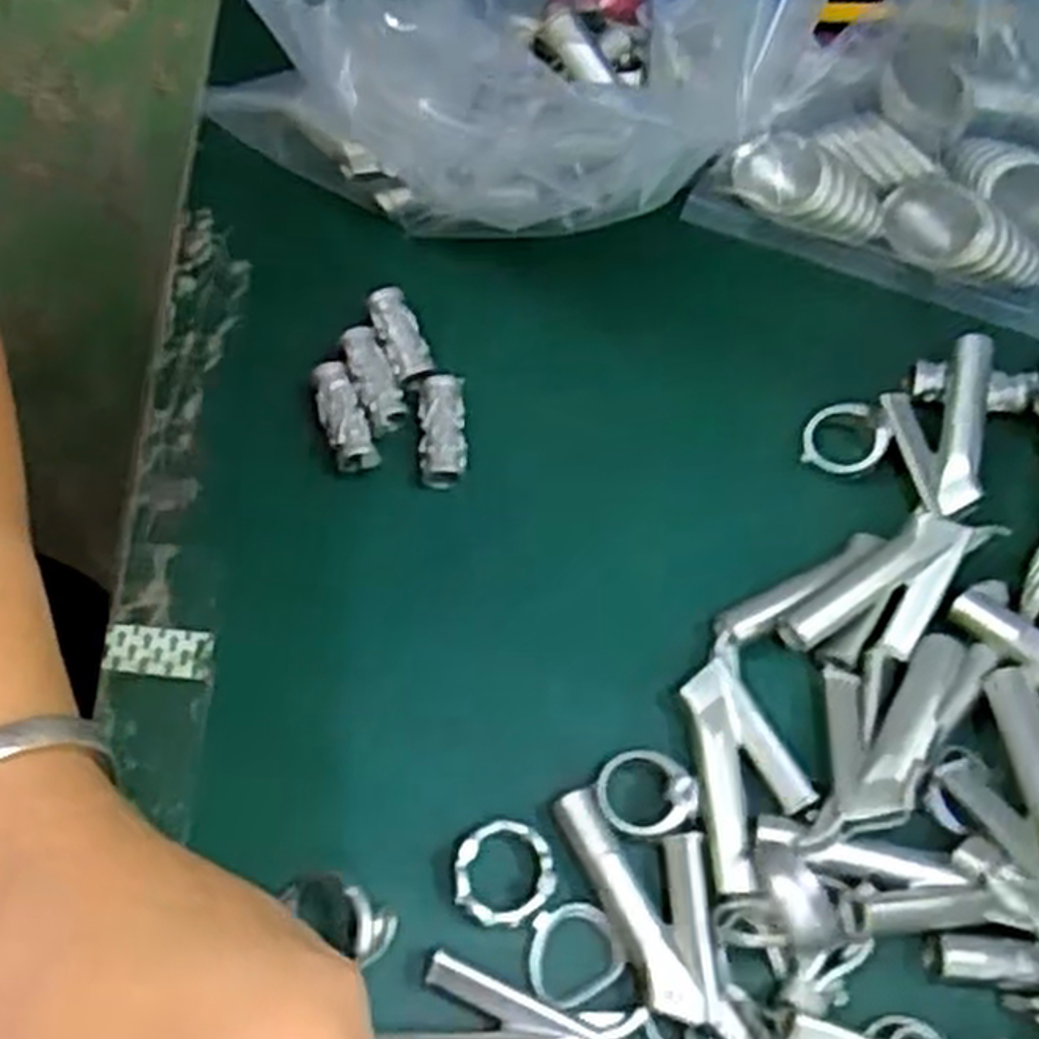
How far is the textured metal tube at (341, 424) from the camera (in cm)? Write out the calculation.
Edges: (323, 362), (361, 472)
Real size ~ 3.3 cm
Apparent size = sqrt((361 - 323)**2 + (472 - 362)**2) = 116 px
Focal length ~ 1180 px
Distance = focal length * real size / apparent size = 1180 * 3.3 / 116 = 33.6 cm
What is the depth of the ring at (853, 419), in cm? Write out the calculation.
Edges: (800, 438), (892, 438)
Real size ~ 2.6 cm
Apparent size = 892 - 800 = 92 px
Distance = focal length * real size / apparent size = 1180 * 2.6 / 92 = 33.3 cm
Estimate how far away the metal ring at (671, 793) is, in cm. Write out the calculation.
Edges: (594, 793), (698, 793)
Real size ~ 2.5 cm
Apparent size = 698 - 594 = 104 px
Distance = focal length * real size / apparent size = 1180 * 2.5 / 104 = 28.4 cm
